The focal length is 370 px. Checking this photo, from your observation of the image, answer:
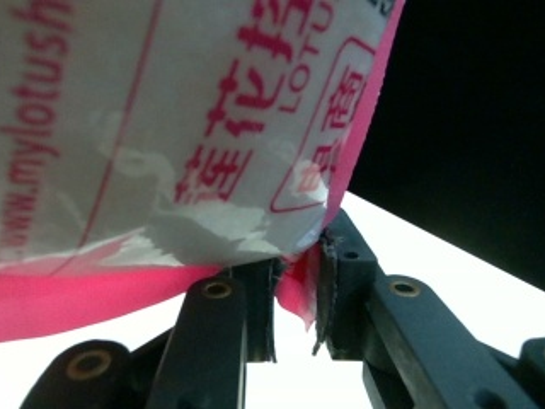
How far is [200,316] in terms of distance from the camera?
0.207ft

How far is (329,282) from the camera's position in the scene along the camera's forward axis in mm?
78

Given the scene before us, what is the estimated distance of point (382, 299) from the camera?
0.07 meters

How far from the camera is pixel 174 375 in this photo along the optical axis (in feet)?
0.17

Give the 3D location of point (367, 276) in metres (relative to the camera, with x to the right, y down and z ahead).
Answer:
(0.019, 0.015, 0.076)

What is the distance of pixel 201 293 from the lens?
69 millimetres

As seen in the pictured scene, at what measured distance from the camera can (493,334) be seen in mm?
213

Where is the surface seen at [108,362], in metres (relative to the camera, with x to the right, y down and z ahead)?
(-0.025, 0.024, 0.055)

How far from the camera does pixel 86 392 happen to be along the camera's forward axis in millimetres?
49

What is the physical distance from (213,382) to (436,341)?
0.03 m

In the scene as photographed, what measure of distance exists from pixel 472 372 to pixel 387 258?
0.703 feet

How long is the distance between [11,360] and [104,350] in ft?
0.39

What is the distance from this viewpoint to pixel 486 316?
0.741 ft

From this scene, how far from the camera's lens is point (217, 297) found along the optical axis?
6.9 cm

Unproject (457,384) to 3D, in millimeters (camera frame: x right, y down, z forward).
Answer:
(24, 24, 50)
